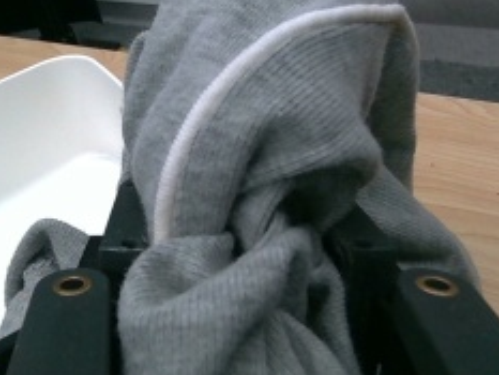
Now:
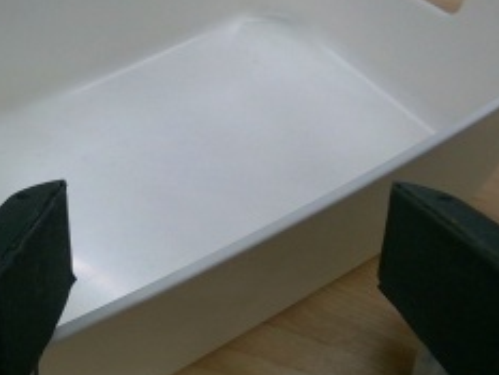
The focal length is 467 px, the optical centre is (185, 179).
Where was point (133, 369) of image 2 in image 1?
out of view
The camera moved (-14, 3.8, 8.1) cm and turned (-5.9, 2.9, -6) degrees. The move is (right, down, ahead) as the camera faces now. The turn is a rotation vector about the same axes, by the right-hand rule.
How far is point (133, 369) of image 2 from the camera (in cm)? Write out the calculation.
In image 1: out of view, so can't triangulate
Depth ≈ 13.1 cm
